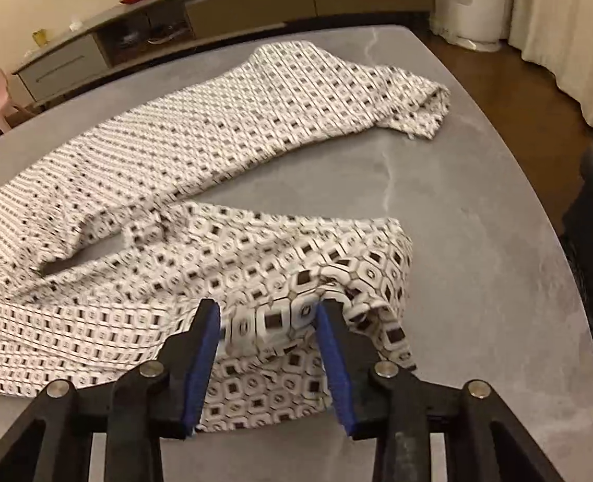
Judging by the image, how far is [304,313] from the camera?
137mm

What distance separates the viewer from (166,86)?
1.366 ft

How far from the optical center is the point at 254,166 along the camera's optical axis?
283mm

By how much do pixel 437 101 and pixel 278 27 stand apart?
140.7 cm

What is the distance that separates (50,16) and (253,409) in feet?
7.87

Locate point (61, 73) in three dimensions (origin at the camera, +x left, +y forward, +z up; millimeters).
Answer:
(1374, 1325, 981)

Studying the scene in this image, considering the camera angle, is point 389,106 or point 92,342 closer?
point 92,342

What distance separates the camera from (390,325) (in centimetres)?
14.4

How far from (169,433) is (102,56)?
6.355 ft

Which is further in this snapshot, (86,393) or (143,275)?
(143,275)

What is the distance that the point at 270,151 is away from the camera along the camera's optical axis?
11.10 inches

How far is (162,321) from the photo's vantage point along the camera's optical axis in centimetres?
19.5

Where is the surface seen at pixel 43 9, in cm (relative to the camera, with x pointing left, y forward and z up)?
(159.6, 114.5, 147.2)

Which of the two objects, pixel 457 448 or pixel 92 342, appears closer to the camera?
pixel 457 448

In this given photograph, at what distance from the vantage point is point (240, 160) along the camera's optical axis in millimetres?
279

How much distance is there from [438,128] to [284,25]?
1.43 meters

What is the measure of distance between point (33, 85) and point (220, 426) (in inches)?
88.71

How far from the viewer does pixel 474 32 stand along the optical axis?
1.27m

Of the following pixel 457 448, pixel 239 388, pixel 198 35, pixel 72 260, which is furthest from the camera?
pixel 198 35

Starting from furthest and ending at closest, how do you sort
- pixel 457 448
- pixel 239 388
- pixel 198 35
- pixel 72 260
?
pixel 198 35, pixel 72 260, pixel 239 388, pixel 457 448

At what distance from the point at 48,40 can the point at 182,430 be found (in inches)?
97.51

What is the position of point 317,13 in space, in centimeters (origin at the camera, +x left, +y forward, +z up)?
(-13.0, 128.4, 110.5)

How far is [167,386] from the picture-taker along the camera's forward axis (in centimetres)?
7.5
